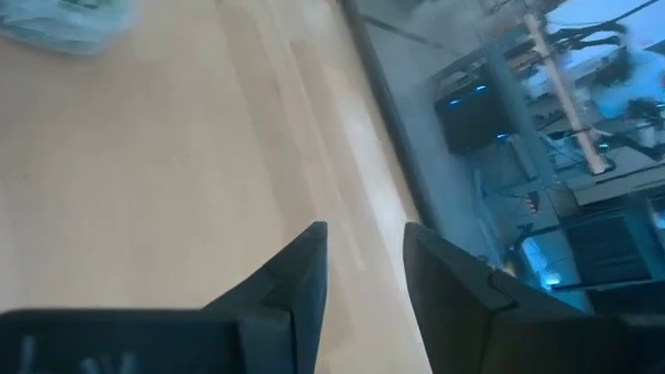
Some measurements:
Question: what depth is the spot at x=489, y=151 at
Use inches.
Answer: 123.4 inches

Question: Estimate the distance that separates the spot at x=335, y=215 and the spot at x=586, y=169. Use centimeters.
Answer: 296.1 centimeters

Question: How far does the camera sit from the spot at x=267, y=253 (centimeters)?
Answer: 31.1 centimeters

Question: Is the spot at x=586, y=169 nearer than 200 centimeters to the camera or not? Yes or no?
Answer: no

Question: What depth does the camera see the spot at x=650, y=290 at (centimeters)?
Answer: 276.4 centimeters

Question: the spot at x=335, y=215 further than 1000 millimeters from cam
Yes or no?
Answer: no

